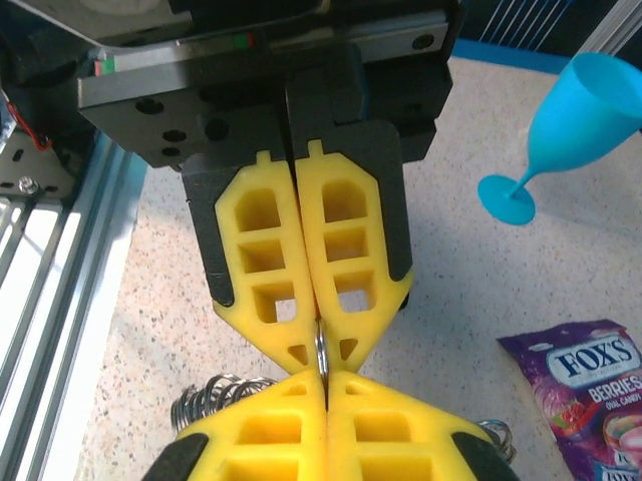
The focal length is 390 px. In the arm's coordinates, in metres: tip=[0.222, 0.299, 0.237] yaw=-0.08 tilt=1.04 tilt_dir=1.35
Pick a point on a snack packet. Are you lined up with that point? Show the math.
Snack packet: at (580, 366)
Spot straight below the gripper: (256, 459)
Offset right in the image ≈ 0.275 m
Offset up in the image ≈ 0.072 m
Image right, in the arm's axes = (cos(yaw), sin(yaw)) = (cos(-0.08), sin(-0.08)) = (0.997, -0.080)
Image up, in the arm's axes = (-sin(yaw), cos(yaw)) = (0.080, 0.997)
Move = offset right × image right + offset up × image up = 0.275 × (0.997, -0.080) + 0.072 × (0.080, 0.997) = (0.280, 0.050) m
Target = tip + move = (0.222, 0.299) + (0.280, 0.050) = (0.502, 0.349) m
Length of the move = √(0.280² + 0.050²) = 0.284 m
Lined up (within 0.02 m)? 0.284 ≥ 0.02, so no
